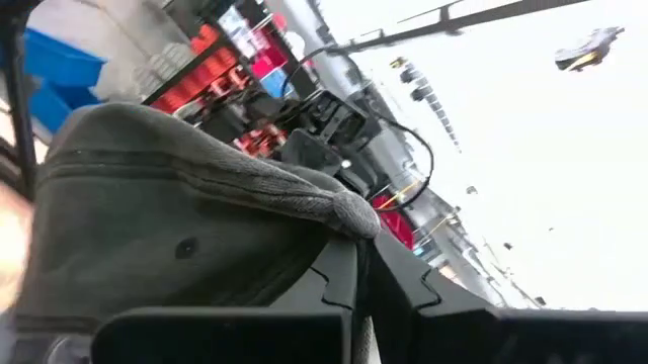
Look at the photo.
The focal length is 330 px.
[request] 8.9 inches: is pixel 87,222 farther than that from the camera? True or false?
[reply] false
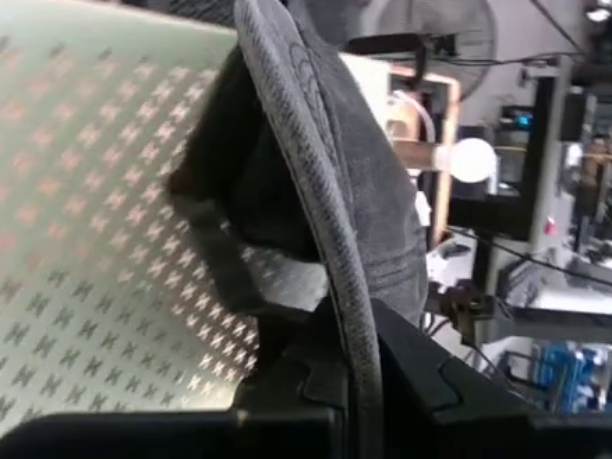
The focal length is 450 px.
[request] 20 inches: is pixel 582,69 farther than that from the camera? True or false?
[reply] true
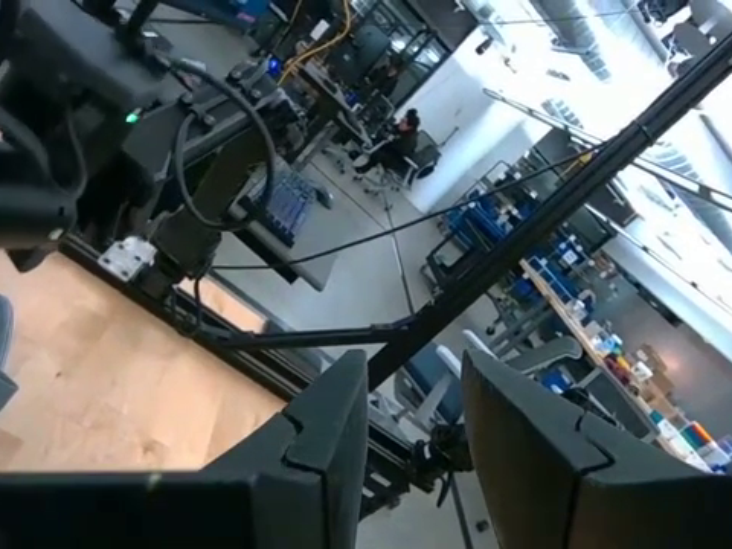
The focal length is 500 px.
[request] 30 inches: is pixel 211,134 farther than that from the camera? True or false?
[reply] false
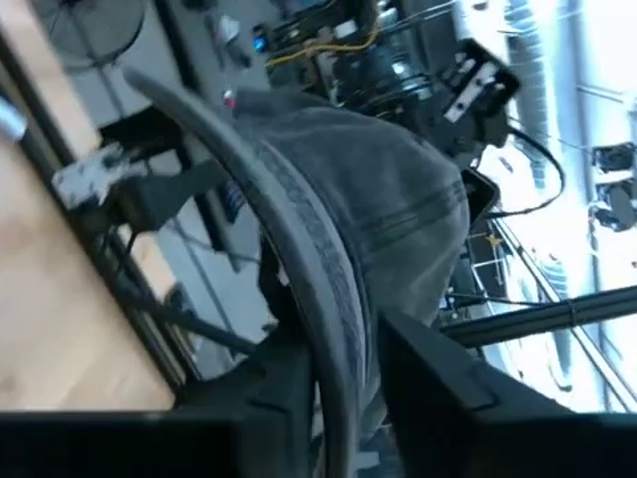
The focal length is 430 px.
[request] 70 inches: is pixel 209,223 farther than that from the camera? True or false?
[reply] false
